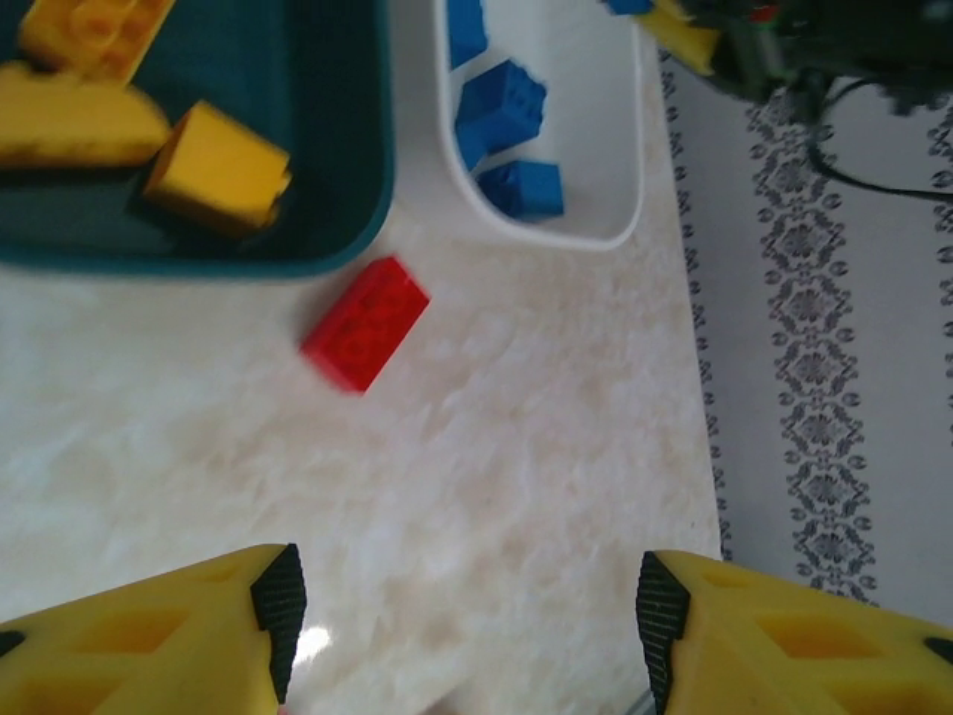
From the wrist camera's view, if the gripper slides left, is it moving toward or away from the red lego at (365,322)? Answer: toward
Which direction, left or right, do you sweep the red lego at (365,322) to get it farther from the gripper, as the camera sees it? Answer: left
